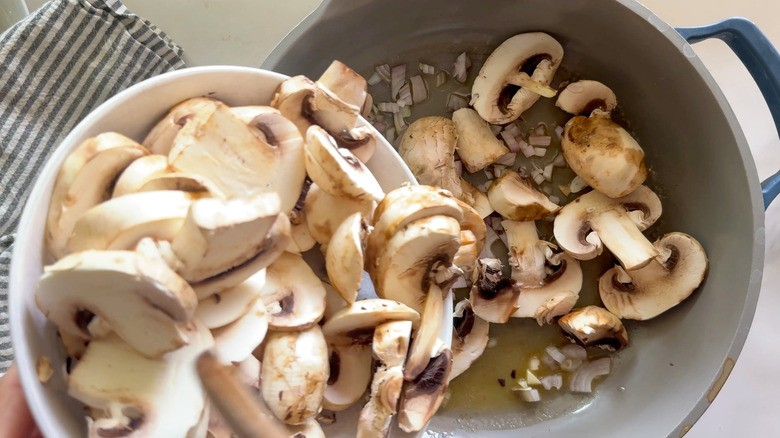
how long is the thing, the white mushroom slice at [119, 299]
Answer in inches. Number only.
2.2
